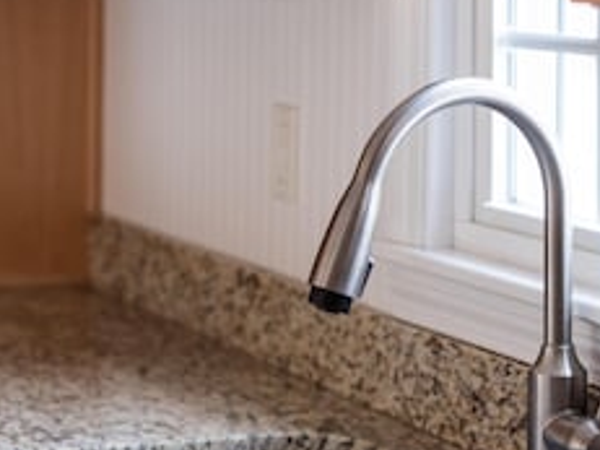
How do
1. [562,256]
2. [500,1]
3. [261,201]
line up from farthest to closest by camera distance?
1. [261,201]
2. [500,1]
3. [562,256]

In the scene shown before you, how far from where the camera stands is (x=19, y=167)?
317 centimetres

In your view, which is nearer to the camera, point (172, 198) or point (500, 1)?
point (500, 1)

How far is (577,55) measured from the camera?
218cm

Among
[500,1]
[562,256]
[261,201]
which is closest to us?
[562,256]

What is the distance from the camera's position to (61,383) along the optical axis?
250 centimetres

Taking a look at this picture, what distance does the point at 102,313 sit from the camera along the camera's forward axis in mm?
2976

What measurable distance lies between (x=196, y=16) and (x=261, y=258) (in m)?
0.36

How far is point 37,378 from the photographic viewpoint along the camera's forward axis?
252 cm

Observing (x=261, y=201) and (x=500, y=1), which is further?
(x=261, y=201)

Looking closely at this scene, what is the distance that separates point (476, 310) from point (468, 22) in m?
0.30

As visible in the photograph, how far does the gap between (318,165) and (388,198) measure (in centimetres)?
18

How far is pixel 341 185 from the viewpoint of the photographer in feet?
8.19

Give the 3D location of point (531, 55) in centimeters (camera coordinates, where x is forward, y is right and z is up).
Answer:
(225, 23, 17)

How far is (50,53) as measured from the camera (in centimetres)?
316

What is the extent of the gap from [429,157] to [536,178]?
0.39 feet

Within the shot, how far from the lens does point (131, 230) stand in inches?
120

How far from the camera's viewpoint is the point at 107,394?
8.02 feet

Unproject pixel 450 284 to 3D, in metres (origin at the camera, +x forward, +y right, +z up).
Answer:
(2.25, 0.15, -0.06)

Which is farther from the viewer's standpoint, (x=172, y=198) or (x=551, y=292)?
(x=172, y=198)

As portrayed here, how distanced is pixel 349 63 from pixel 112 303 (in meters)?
0.73

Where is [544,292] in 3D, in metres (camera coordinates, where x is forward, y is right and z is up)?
(1.94, 0.21, -0.06)

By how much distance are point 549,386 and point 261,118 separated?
2.80 ft
